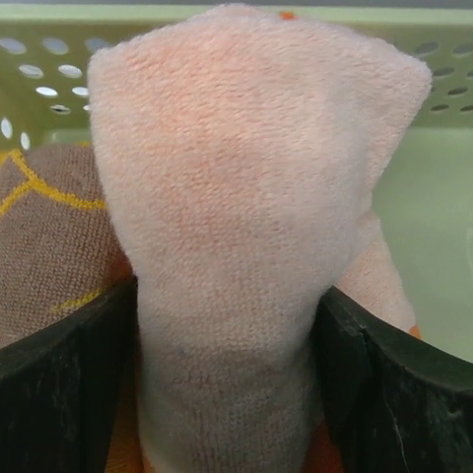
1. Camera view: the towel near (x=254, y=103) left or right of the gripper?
right
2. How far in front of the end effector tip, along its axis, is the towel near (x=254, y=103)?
about 0.012 m
